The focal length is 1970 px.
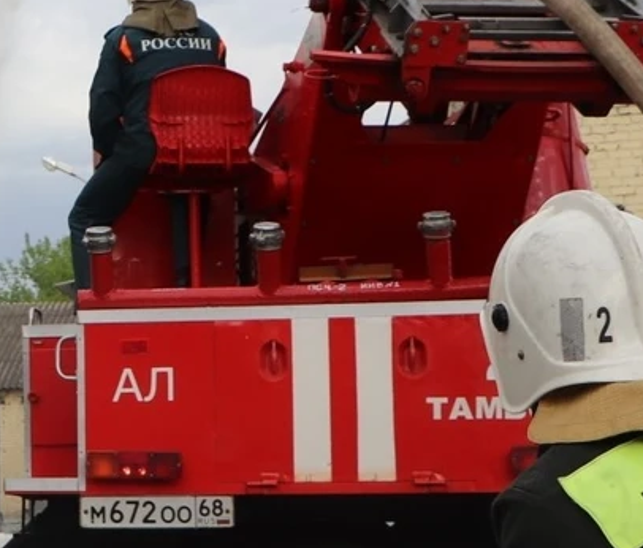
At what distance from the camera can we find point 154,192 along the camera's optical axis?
821 centimetres

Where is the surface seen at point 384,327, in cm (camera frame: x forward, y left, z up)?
(722, -23, -19)

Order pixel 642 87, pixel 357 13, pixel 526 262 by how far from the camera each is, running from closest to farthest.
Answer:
pixel 526 262 → pixel 642 87 → pixel 357 13

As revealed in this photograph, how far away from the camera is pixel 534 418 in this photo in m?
2.67

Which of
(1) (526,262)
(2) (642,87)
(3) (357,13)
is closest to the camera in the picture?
(1) (526,262)

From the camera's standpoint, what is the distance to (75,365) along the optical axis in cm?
740

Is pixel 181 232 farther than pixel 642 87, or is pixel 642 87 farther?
pixel 181 232

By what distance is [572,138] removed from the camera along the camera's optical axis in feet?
27.9

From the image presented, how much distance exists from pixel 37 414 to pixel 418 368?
146 centimetres

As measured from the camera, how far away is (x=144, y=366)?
7247 millimetres

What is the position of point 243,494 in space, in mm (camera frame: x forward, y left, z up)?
(7191, 284, -797)

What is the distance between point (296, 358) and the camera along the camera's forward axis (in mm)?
7229

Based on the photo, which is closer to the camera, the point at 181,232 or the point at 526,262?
the point at 526,262

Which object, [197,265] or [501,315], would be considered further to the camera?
[197,265]

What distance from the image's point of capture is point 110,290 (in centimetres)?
734

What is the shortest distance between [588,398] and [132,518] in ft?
15.8

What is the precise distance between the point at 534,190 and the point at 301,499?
5.88 ft

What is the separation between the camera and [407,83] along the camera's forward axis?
7305mm

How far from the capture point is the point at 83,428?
23.7ft

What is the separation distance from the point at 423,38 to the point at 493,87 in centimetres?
34

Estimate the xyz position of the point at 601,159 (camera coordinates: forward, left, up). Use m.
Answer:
(22.93, -3.24, 1.33)

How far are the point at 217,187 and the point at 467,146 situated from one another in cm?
105

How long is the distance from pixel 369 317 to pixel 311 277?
1.06m
